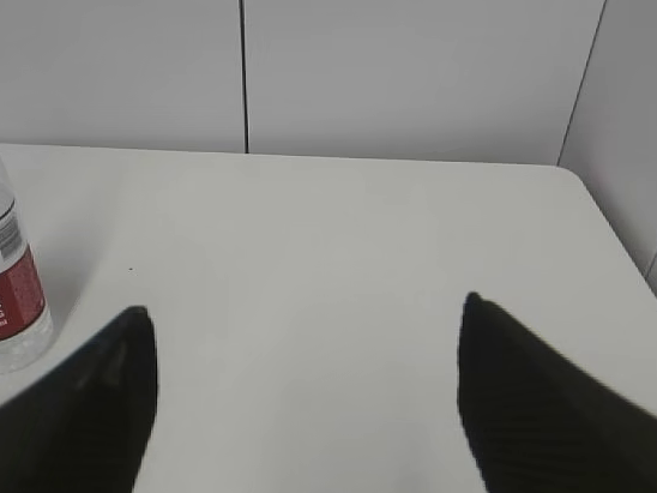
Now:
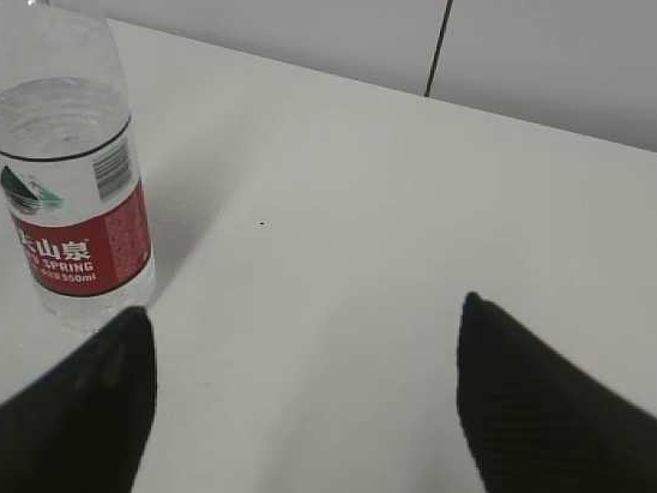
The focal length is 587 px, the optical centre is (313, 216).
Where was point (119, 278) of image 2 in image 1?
[25, 321]
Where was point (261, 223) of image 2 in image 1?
[131, 269]
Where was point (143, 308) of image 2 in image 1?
[47, 346]
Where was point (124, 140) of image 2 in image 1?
[13, 214]
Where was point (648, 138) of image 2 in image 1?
[405, 150]
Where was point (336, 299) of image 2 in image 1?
[197, 304]
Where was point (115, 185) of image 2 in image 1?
[12, 247]
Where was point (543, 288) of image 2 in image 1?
[343, 262]
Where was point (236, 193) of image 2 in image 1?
[104, 251]
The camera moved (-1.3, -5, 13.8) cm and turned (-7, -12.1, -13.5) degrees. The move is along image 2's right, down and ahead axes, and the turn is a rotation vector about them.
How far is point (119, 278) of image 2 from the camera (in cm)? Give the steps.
Same point in image 1: (25, 321)
Lens distortion: small
Without the rotation = (25, 321) rotated by (7, 12.1, 13.5) degrees = (160, 193)
Parallax in y = 193 - 278 = -85 px
Pixels from centre = 193 - 216 = -23 px
Depth = (focal length * move down - pixels from centre * move ahead) / parallax = (587 * (-5) - (-23) * 13.8) / (-85) = (-2935 - (-317.4)) / (-85) = -2617.6 / (-85) = 30.8 cm
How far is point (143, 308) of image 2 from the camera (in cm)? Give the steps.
Same point in image 1: (47, 346)
Lens distortion: small
Without the rotation = (47, 346) rotated by (7, 12.1, 13.5) degrees = (174, 220)
Parallax in y = 220 - 308 = -88 px
Pixels from centre = 220 - 216 = 4 px
Depth = (focal length * move down - pixels from centre * move ahead) / parallax = (587 * (-5) - 4 * 13.8) / (-88) = (-2935 - 55.2) / (-88) = -2990.2 / (-88) = 34.0 cm
